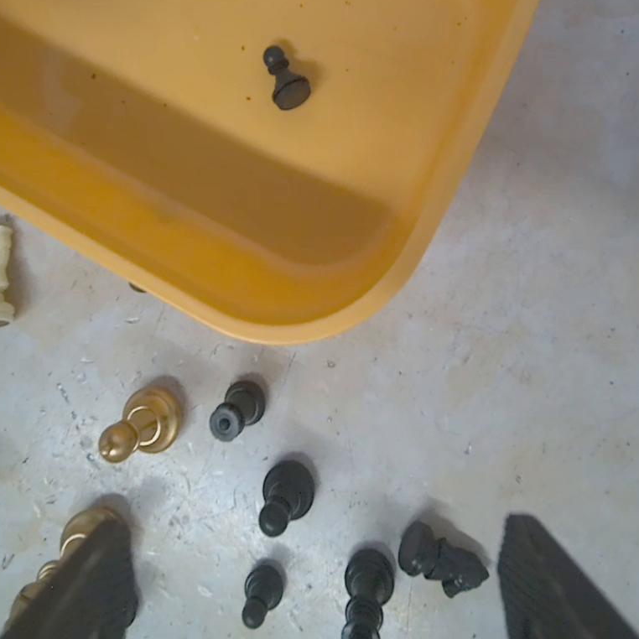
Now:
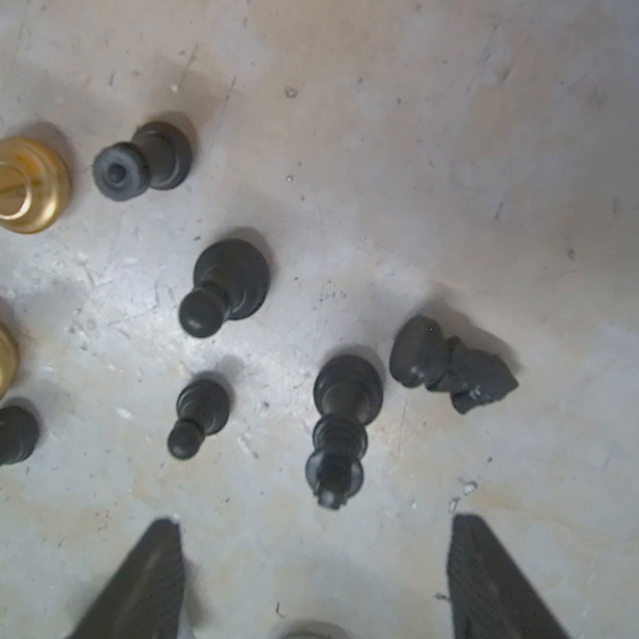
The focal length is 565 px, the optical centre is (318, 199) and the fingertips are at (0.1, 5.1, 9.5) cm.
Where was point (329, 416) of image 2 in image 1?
[356, 597]
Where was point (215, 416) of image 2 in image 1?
[273, 595]
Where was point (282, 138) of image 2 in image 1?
[324, 393]
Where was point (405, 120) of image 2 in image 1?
[404, 385]
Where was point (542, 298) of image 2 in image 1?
[502, 510]
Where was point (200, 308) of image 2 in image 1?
[273, 516]
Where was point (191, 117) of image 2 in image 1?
[265, 377]
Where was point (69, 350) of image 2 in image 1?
[167, 539]
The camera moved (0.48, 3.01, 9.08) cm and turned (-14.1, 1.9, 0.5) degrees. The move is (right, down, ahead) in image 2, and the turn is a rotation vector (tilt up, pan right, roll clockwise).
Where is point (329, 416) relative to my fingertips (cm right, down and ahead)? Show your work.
Same point in image 1: (356, 597)
Lens distortion: small
Without the rotation = (356, 597) rotated by (14.1, -1.9, -0.5) degrees = (336, 416)
Shift in x = 336 - 329 = 7 px, too small to triangulate
Depth by eye ≈ 13.6 cm
Right of the camera ≈ 0.3 cm
Down from the camera ≈ 4.9 cm
Offset = (right, down, depth) - fingertips = (0.3, 4.9, 13.6) - (0.1, 5.1, 9.5) = (0.2, -0.2, 4.1) cm
Between the fingers? no
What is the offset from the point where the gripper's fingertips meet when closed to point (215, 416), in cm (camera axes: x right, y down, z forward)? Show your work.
Same point in image 1: (273, 595)
Lens distortion: small
Without the rotation = (273, 595) rotated by (14.1, -1.9, -0.5) degrees = (263, 416)
Shift in x = 263 - 215 = 48 px
Pixels from centre = 263 - 318 = -55 px
Depth = (focal length · move right - pixels from centre · move ahead) / shift = (565 · 0.48 - (-55) · 9.08) / 48 = (271.2 - (-499.4)) / 48 = 770.6 / 48 = 16.1 cm
Right of the camera ≈ -2.9 cm
Down from the camera ≈ 5.7 cm
Offset = (right, down, depth) - fingertips = (-2.9, 5.7, 16.1) - (0.1, 5.1, 9.5) = (-3.0, 0.6, 6.6) cm
Between the fingers? no
